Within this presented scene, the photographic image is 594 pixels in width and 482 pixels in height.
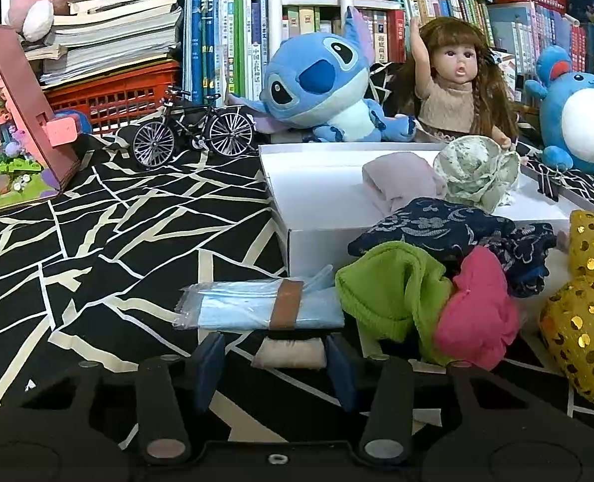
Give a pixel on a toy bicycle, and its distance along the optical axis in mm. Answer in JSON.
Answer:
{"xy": [193, 132], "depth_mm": 482}

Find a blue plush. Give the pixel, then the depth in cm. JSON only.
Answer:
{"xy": [320, 87], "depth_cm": 42.3}

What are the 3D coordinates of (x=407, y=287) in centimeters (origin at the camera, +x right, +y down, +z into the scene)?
(4.2, 1.7, 13.7)

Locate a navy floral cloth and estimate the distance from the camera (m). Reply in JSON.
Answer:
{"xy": [439, 229], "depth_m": 0.154}

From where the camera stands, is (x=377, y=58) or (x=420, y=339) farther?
(x=377, y=58)

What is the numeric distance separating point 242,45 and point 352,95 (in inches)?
7.63

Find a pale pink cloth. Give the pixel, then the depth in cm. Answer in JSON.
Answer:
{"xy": [399, 181], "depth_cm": 28.3}

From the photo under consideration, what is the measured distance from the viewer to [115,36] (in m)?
0.41

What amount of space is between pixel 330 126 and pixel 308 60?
94mm

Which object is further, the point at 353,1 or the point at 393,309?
the point at 353,1

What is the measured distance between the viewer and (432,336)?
12.5cm

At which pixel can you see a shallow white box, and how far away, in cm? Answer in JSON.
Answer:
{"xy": [320, 196], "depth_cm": 33.0}

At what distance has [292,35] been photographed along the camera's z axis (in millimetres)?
518

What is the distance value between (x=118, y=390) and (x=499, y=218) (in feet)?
0.53

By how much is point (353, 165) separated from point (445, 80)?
0.22 m

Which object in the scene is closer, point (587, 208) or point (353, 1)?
point (587, 208)

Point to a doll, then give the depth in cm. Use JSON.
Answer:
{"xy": [454, 87], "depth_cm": 47.5}

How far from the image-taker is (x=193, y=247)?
0.838ft

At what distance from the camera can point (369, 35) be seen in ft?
1.56

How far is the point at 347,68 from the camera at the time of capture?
42.4 cm

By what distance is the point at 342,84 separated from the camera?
1.405 feet

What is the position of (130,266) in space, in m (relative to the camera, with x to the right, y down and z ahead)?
(-0.111, 0.016, 0.232)

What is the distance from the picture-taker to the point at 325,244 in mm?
206
